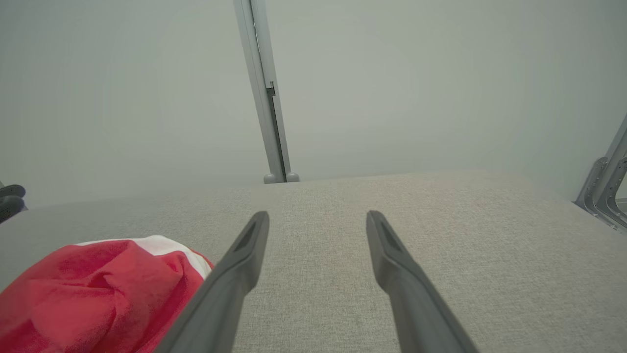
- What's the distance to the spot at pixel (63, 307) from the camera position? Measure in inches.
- 5.0 in.
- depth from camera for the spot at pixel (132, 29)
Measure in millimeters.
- 572 mm.
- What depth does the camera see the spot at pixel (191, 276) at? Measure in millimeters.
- 191 mm.
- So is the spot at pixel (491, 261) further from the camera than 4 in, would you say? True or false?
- True.
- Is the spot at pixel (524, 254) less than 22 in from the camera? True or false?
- True.
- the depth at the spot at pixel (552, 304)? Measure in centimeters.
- 18.9 cm.
